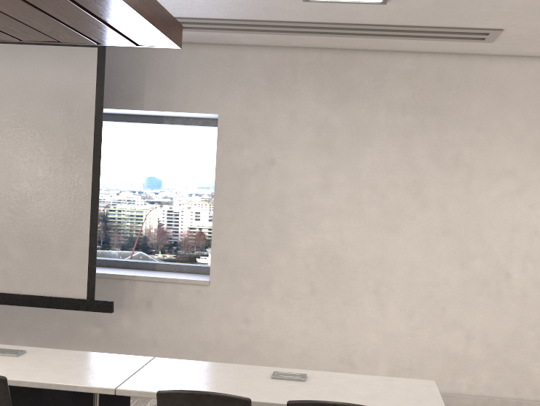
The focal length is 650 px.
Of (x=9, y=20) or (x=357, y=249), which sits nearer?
(x=9, y=20)

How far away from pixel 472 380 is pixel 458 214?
1.38m

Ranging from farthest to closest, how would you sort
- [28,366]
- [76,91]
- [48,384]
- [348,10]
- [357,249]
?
[357,249] > [76,91] > [348,10] > [28,366] > [48,384]

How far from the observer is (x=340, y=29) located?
472 cm

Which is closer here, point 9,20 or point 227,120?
point 9,20

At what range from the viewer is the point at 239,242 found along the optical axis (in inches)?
217

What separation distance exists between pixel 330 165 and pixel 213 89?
3.90ft

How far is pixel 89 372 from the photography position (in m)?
3.19

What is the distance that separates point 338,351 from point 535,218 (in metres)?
1.96

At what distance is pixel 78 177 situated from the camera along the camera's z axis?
5.03 m

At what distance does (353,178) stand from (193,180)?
153cm

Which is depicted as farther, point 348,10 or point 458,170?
point 458,170

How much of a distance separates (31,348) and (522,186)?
3.84 meters

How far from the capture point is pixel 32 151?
5.08m

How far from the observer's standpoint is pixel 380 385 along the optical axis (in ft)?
10.5

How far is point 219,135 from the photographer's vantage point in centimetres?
552

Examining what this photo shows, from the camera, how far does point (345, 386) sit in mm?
3154

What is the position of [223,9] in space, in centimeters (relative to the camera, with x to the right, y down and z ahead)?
(-32, -131, 442)

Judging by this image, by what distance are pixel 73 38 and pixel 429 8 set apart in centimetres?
215

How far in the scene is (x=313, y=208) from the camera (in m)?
5.43

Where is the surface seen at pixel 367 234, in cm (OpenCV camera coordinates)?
(81, 26, 537)

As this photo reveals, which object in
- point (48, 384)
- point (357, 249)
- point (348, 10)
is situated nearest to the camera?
point (48, 384)

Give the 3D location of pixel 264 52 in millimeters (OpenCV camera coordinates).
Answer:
(-44, -1264, 5465)
